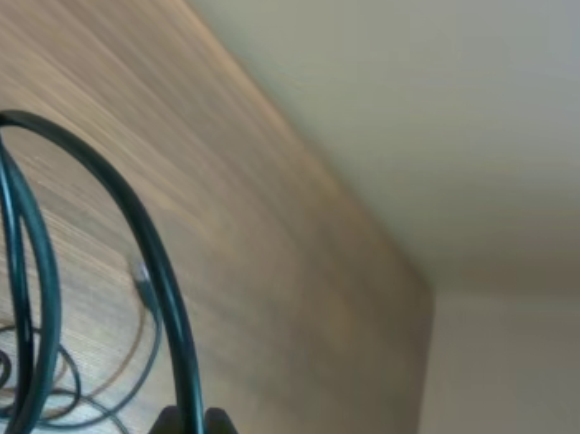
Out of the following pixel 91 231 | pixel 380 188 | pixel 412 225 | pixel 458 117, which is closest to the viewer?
pixel 91 231

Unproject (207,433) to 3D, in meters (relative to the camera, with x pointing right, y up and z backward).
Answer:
(-0.012, -0.032, -0.077)

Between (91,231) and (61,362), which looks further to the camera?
(91,231)

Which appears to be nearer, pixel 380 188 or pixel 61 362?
pixel 61 362

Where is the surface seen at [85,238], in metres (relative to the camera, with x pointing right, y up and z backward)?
(-0.145, -0.015, -0.363)

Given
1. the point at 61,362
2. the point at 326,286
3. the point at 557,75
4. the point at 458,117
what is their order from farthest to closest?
1. the point at 326,286
2. the point at 458,117
3. the point at 557,75
4. the point at 61,362

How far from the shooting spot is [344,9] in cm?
47.3

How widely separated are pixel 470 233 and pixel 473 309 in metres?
0.24

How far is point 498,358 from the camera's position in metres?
0.92

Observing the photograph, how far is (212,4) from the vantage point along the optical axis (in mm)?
485

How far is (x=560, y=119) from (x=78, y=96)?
44.2 cm

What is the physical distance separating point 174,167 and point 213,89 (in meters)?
0.09

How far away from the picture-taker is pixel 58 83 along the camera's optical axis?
1.154ft

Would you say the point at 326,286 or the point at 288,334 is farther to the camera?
the point at 326,286

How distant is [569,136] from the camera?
0.57 m

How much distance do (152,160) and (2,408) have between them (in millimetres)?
215

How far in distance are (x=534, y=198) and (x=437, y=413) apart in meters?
0.42

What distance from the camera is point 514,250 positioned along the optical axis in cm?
80.0

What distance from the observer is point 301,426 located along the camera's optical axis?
1.954 feet

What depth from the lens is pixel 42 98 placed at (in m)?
0.34

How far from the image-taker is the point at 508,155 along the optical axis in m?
0.62

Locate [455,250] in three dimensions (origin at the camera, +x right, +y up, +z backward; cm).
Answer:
(23.7, -5.0, -83.7)

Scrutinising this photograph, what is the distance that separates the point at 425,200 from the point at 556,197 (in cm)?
14.2
